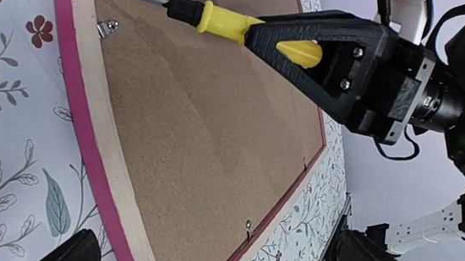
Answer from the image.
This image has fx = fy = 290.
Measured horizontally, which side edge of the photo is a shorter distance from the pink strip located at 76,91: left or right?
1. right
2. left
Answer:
2. left
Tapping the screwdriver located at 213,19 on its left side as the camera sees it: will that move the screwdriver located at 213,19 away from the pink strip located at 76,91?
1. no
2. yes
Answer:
2. yes
